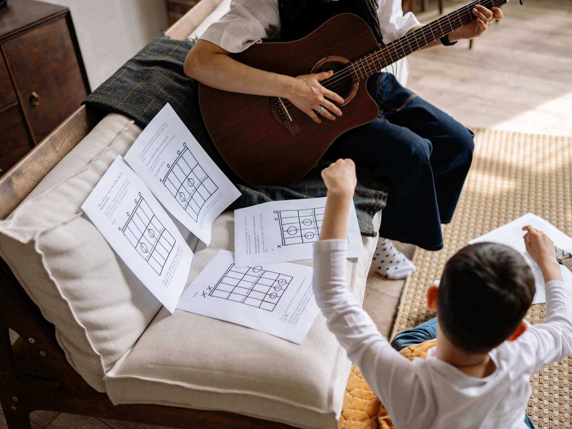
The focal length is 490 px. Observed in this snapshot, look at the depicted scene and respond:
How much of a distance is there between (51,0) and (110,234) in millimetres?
1613

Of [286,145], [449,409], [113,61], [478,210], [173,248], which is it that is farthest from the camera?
[113,61]

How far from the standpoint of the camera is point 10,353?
104 cm

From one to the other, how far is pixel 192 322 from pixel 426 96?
2048 millimetres

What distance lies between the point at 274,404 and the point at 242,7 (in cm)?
99

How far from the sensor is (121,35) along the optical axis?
255 centimetres

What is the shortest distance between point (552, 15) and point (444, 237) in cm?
241

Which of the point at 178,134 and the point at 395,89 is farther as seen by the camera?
the point at 395,89

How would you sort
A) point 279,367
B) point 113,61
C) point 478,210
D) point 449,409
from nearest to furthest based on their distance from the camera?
point 449,409, point 279,367, point 478,210, point 113,61

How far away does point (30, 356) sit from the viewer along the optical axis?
1115 millimetres

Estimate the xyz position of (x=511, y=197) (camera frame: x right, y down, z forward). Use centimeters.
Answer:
(92, -7, 197)

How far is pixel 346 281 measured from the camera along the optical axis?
105cm

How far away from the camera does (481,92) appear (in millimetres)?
2643

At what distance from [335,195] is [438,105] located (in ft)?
6.41

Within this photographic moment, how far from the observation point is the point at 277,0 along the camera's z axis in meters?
1.31

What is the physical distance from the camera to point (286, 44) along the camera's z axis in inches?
52.6

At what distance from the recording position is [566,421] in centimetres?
128

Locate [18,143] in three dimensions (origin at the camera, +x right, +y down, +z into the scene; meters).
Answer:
(-1.05, -0.28, 1.91)

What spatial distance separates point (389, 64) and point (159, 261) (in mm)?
850

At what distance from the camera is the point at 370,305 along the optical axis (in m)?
1.60

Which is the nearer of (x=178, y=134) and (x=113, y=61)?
(x=178, y=134)

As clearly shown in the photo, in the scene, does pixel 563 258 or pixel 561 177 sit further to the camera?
pixel 561 177

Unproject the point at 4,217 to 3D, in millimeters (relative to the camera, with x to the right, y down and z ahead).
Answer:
(-531, 5, 915)
